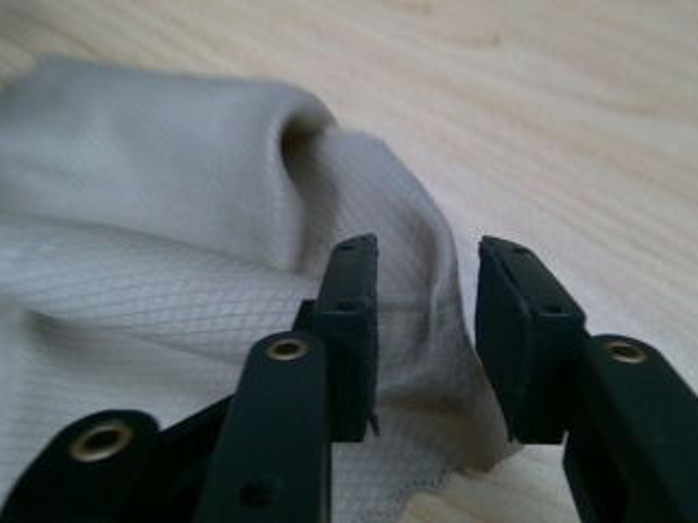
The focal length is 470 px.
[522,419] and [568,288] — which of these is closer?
[522,419]

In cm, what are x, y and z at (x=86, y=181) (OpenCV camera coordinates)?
(-8.9, -2.7, 16.8)

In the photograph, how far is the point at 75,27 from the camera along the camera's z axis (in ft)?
0.68

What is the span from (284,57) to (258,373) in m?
0.16

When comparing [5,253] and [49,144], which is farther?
[49,144]

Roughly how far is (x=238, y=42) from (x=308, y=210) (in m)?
0.09

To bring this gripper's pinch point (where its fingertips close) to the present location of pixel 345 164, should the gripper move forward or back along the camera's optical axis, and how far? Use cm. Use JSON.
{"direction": "forward", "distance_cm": 4.2}

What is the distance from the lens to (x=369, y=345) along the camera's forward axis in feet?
0.25

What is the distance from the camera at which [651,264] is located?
139mm

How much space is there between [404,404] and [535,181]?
3.57 inches

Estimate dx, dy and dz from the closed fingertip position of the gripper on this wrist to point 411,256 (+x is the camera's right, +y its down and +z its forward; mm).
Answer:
(-1, -10, 22)

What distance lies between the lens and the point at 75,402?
0.13m

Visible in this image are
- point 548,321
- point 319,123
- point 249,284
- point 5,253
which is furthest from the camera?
point 319,123

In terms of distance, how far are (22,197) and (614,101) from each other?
0.696ft

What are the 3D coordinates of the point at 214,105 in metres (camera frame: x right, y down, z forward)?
(-0.043, -0.051, 0.159)

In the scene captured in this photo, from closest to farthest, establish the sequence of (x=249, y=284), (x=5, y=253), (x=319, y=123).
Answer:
(x=249, y=284), (x=5, y=253), (x=319, y=123)

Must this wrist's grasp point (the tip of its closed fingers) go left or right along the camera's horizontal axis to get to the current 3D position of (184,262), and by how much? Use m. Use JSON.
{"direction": "left", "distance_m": 0.057}

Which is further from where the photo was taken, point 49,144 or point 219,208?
point 49,144

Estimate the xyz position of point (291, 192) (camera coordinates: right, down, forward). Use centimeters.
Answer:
(-1.6, -2.0, 14.0)

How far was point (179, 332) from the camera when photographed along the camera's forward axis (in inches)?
4.27

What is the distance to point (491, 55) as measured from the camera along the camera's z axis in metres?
0.18

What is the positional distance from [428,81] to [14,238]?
0.14 metres

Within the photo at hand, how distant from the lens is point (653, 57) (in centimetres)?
17.4

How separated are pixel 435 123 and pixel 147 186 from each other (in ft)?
0.33

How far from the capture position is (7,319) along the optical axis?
0.15 meters

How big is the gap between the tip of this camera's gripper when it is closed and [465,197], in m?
0.06

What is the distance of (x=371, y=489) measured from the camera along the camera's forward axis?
102 millimetres
